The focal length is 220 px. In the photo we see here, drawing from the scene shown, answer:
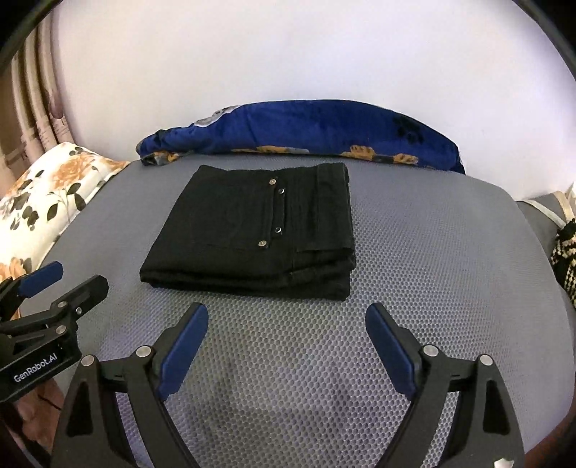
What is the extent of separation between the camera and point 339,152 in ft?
1.357

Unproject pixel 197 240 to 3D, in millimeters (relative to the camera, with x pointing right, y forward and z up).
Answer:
(-114, 264, 5)

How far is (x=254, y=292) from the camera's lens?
230 millimetres

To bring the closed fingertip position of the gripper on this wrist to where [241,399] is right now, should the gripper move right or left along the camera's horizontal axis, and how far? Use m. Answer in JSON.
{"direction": "left", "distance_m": 0.043}

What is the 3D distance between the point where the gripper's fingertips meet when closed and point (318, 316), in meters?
0.100

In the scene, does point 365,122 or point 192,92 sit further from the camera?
point 192,92

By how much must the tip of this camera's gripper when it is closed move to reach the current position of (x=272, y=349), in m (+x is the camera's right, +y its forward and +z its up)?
(-0.015, 0.066, -0.064)

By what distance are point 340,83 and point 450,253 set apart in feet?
1.363

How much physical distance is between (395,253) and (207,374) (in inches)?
10.29

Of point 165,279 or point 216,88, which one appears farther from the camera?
point 216,88

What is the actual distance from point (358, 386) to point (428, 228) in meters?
0.249

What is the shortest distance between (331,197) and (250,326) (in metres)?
0.171

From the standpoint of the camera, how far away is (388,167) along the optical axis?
1.331 feet

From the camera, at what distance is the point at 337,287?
217mm

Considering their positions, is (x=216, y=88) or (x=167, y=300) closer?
(x=167, y=300)

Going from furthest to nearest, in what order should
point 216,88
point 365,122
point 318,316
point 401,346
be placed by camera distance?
point 216,88 → point 365,122 → point 318,316 → point 401,346

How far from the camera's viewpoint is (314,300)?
0.229 metres

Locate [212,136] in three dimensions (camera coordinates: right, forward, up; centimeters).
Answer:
(-16.6, 43.2, 23.9)

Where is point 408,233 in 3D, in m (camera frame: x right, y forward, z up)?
(0.174, 0.286, 0.015)

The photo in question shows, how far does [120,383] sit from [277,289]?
0.175 metres

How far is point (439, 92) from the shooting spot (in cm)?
32.9

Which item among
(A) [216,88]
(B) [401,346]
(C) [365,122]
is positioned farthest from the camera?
(A) [216,88]

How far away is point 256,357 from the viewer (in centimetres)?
19.1

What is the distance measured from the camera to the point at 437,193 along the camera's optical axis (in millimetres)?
348

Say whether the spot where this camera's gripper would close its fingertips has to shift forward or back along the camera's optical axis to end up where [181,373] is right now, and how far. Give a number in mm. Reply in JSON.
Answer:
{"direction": "back", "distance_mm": 56}

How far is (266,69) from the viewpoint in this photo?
39.7 centimetres

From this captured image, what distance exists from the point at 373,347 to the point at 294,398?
8.9 cm
